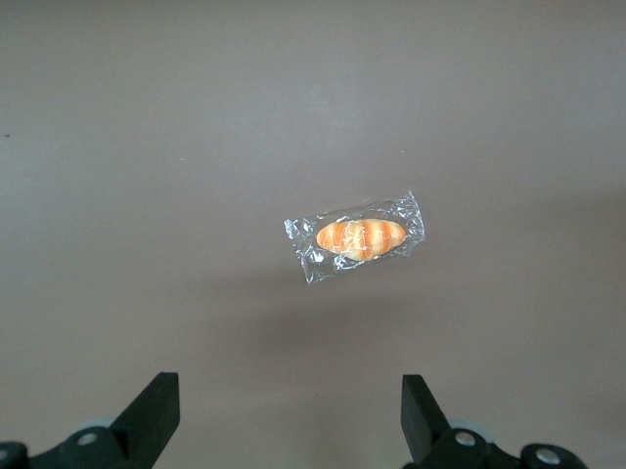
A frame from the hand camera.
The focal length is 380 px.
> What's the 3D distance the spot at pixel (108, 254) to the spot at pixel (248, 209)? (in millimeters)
I get 236 mm.
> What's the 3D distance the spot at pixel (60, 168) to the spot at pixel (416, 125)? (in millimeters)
I get 547 mm.
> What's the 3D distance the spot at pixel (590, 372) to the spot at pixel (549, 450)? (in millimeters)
I get 690 mm.
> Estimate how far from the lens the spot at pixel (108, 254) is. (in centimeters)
59.8 cm, roughly.
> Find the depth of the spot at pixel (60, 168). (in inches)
Its depth is about 22.7 in.
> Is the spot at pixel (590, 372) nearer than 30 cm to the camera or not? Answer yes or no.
no
